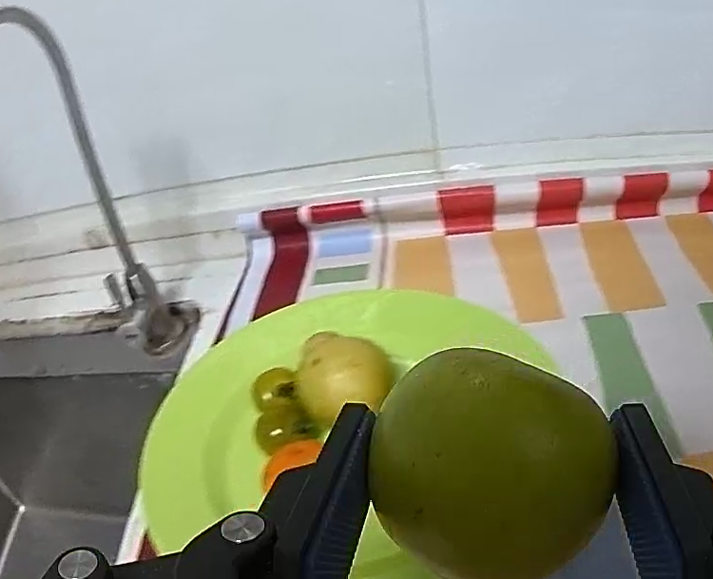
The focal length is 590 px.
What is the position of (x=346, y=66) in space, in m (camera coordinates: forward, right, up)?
(0.395, -0.012, 0.157)

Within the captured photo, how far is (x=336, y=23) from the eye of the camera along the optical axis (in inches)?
14.82

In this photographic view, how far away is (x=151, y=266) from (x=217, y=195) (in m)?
0.09

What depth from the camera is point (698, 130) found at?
389 millimetres

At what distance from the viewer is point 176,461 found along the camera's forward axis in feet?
0.94

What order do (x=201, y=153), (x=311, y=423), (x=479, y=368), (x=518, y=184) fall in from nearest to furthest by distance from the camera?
(x=479, y=368) < (x=311, y=423) < (x=518, y=184) < (x=201, y=153)

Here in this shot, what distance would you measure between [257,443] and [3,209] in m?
0.40

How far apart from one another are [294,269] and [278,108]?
4.75 inches

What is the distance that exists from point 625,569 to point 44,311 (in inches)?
19.34

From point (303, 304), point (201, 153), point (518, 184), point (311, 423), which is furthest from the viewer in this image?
point (201, 153)

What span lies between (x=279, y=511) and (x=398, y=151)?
374mm

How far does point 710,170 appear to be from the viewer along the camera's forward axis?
0.38 metres

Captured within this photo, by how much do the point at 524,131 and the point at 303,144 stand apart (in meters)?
0.17

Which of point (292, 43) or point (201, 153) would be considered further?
point (201, 153)

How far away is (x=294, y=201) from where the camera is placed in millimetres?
440

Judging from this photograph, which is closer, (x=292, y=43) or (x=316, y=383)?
(x=316, y=383)

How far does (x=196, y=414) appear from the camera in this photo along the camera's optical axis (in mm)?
315

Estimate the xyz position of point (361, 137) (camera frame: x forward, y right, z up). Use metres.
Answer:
(0.427, 0.002, 0.113)

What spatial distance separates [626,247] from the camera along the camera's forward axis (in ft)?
1.27

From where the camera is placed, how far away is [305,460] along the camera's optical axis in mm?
244

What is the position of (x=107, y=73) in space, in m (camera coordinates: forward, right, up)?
(0.410, -0.204, 0.162)

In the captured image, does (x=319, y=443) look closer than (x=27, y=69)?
Yes

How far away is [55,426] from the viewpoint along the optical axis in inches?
15.19
